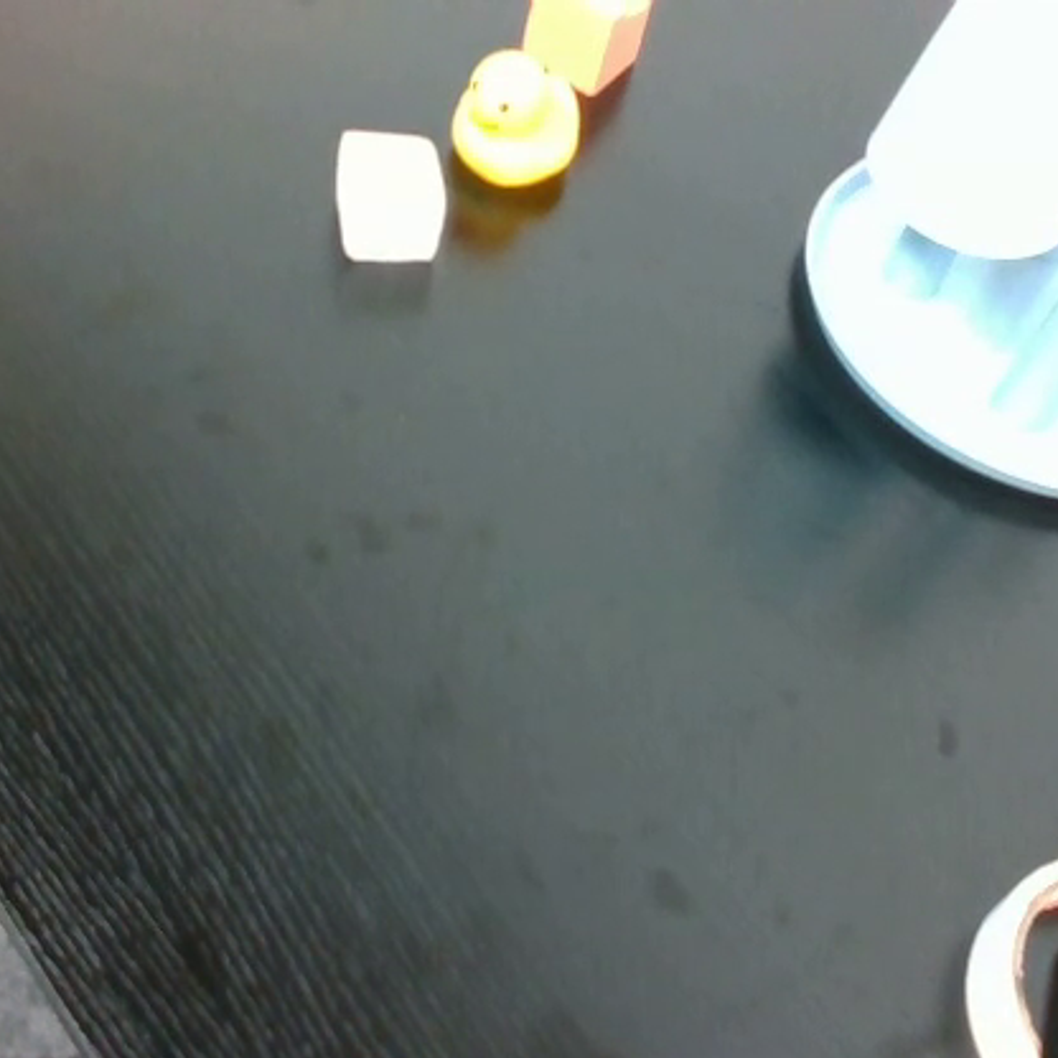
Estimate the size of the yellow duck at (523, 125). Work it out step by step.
Actual size ≈ 5.0 cm
Edge pixels: (462, 95), (576, 152)
Size in pixels = √((576 - 462)² + (152 - 95)²) = 127 px
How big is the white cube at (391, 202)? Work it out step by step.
Actual size ≈ 5.0 cm
Edge pixels: (391, 133), (391, 260)
Size in pixels = 260 - 133 = 127 px
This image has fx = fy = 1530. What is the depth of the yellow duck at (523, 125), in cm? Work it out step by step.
Depth = focal length · actual size / size in pixels = 1530 · 5.0 / 127 = 60.2 cm
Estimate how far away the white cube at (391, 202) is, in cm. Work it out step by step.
Depth = focal length · actual size / size in pixels = 1530 · 5.0 / 127 = 60.2 cm
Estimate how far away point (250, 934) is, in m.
0.416
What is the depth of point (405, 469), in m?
0.515
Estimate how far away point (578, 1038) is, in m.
0.418
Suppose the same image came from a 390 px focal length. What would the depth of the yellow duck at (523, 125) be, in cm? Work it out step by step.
Depth = focal length · actual size / size in pixels = 390 · 5.0 / 127 = 15.4 cm
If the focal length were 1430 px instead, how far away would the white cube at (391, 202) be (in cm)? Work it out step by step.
Depth = focal length · actual size / size in pixels = 1430 · 5.0 / 127 = 56.3 cm
